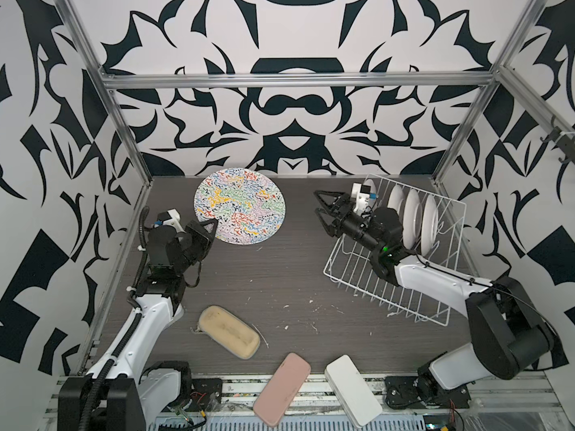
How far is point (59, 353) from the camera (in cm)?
78.5
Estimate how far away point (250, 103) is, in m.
1.043
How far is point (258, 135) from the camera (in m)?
1.149
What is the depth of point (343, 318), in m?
0.885
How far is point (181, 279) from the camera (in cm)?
63.6
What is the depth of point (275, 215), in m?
0.876
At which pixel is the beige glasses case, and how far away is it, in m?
(229, 331), 0.817 m
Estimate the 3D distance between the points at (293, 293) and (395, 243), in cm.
37.7
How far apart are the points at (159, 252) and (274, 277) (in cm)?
44.0
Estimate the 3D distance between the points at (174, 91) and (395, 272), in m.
0.860
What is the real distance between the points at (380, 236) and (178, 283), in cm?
43.8
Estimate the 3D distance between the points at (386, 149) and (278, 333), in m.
0.802
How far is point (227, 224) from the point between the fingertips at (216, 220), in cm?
3.3
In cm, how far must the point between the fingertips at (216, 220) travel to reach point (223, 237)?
5.6
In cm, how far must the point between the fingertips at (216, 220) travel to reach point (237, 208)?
7.2
